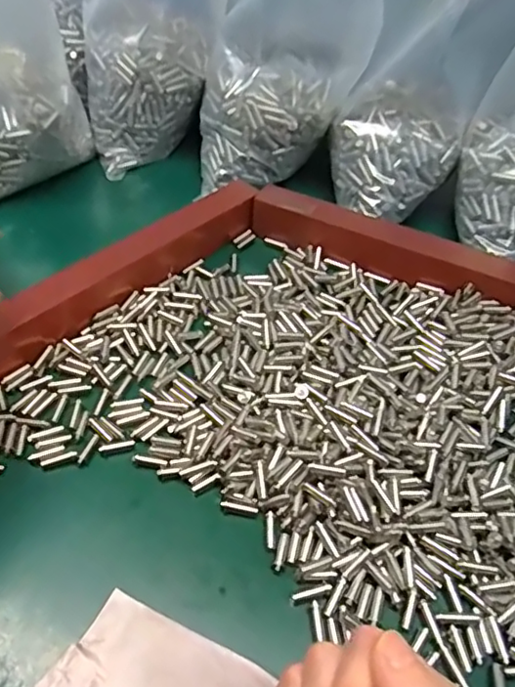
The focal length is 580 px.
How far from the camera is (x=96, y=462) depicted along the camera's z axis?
34.2 centimetres

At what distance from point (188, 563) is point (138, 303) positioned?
190 millimetres

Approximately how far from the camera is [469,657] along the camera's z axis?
0.285 metres

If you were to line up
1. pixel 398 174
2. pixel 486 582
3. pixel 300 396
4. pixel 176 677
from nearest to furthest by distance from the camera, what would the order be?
1. pixel 176 677
2. pixel 486 582
3. pixel 300 396
4. pixel 398 174

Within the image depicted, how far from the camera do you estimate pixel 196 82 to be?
0.515m

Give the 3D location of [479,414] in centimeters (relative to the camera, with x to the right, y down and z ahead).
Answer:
(14.2, 4.6, 38.0)

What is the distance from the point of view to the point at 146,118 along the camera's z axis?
1.718 ft

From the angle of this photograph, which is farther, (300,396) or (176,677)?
(300,396)

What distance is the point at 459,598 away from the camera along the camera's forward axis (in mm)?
302

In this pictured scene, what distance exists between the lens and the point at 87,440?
0.350 metres

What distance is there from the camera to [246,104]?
48.9 cm

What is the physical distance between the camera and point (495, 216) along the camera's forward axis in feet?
1.491

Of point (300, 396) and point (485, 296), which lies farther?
point (485, 296)

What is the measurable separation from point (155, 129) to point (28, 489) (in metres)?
0.351

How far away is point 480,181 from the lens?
0.460 m

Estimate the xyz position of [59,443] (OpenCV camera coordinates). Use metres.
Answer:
(-0.119, 0.060, 0.347)

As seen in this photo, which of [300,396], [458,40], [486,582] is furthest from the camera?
[458,40]

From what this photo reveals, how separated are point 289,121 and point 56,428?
1.020 feet

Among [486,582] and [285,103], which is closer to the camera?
[486,582]

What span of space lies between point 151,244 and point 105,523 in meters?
0.204

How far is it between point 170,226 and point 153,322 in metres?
0.079

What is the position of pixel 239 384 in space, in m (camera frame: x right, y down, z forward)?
(-0.012, 0.027, 0.382)

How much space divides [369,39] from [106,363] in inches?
12.12
